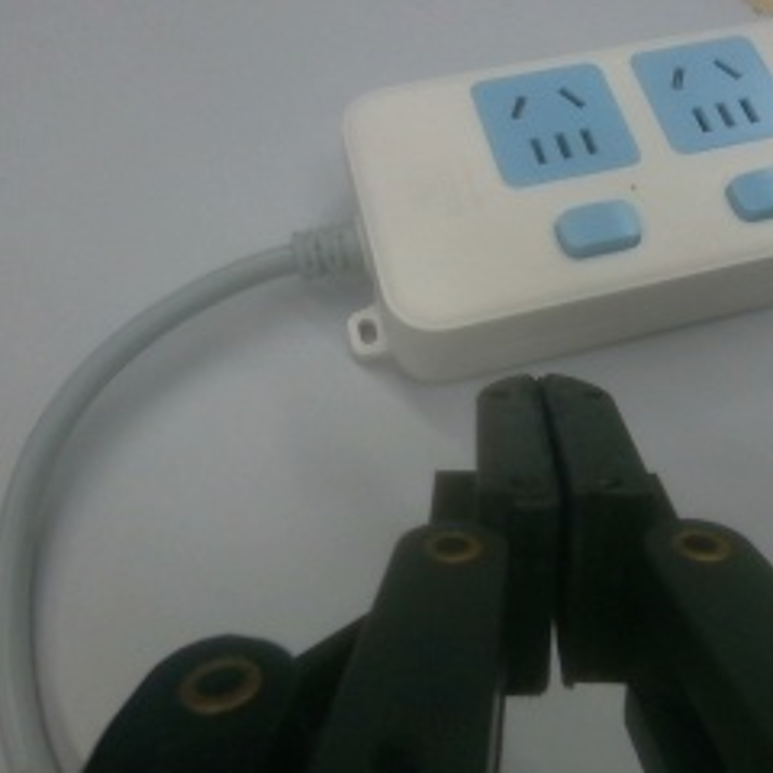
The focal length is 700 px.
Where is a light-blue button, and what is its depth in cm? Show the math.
Position in the image: (594, 230)
Endpoints: (559, 237), (638, 221)
Size in the image = sqrt((638 - 559)^2 + (237 - 221)^2) = 81 px
True size: about 1.8 cm
Depth = focal length * true size / size in the image = 700 * 1.8 / 81 = 15.6 cm
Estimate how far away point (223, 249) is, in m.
0.19
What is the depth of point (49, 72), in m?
0.21
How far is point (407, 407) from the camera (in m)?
0.17
